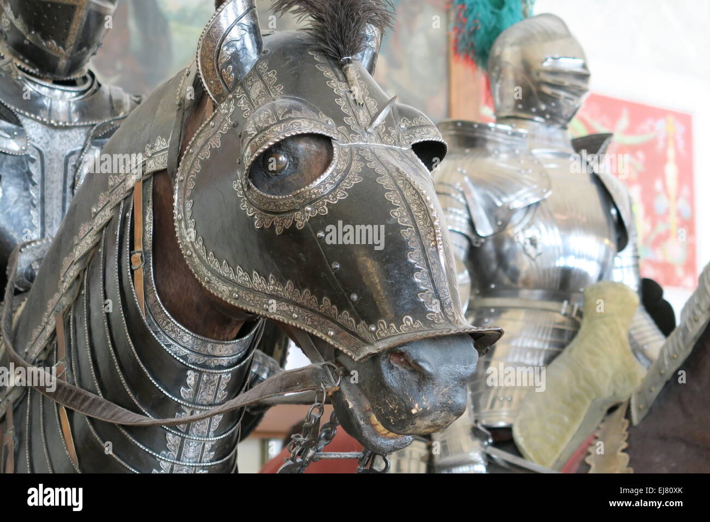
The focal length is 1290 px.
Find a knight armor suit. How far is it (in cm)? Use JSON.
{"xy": [532, 224], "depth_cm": 294.0}
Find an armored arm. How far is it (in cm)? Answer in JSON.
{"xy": [632, 278], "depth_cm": 309.1}
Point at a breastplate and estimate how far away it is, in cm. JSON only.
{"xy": [527, 255], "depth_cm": 291.3}
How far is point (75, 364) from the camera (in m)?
1.829
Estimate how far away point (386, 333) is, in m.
1.634
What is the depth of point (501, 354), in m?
2.855
